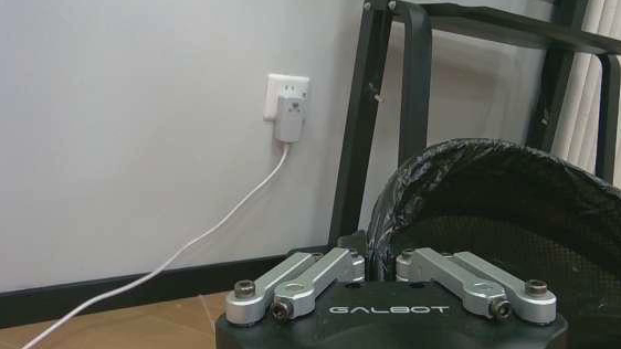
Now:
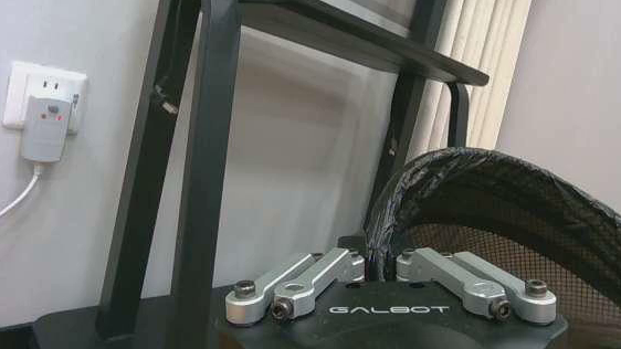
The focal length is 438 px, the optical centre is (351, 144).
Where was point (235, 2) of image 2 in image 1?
[427, 17]
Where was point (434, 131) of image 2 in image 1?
[583, 101]
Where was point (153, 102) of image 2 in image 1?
[367, 95]
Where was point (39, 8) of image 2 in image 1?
[281, 34]
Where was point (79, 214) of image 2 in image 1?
[306, 179]
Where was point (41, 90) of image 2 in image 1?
[284, 92]
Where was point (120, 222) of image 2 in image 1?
[342, 184]
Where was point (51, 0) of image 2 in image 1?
[288, 27]
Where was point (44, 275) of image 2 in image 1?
[288, 222]
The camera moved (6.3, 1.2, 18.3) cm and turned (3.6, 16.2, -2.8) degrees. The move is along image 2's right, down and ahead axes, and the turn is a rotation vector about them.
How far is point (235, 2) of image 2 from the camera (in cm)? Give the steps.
Match in image 1: (427, 17)
Lens distortion: small
Without the rotation = (427, 17) rotated by (-3.6, -16.2, 2.8) degrees = (307, 48)
Parallax in x = 307 − 235 = 72 px
Pixels from centre = 307 − 351 = -44 px
Depth = (focal length × move right − pixels from centre × move ahead) / parallax = (438 × 6.3 − (-44) × 18.3) / 72 = (2759.4 − (-805.2)) / 72 = 3564.6 / 72 = 49.5 cm
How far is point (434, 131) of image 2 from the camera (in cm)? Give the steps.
Match in image 1: (583, 101)
Lens distortion: small
Without the rotation = (583, 101) rotated by (-3.6, -16.2, 2.8) degrees = (442, 139)
Parallax in x = 442 − 434 = 8 px, too small to triangulate
Depth ≈ 102.8 cm
